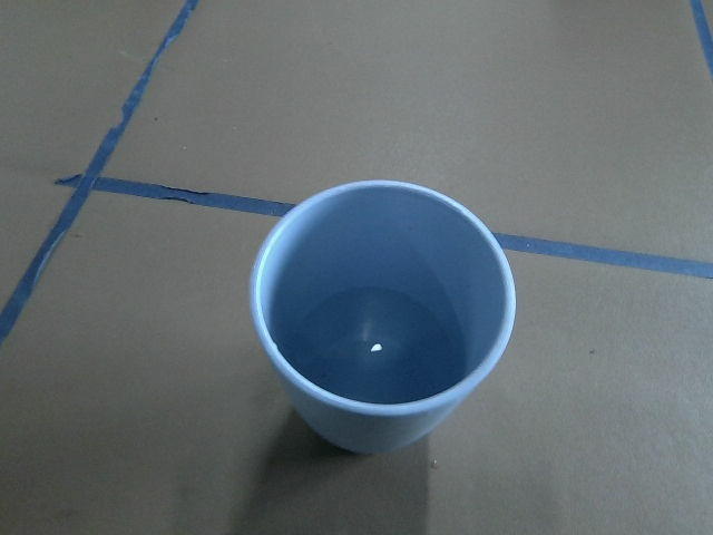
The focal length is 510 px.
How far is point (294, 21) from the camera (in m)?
0.392
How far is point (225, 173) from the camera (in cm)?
31.1
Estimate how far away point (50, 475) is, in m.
0.220
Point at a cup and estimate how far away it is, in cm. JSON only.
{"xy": [382, 287], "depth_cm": 21.9}
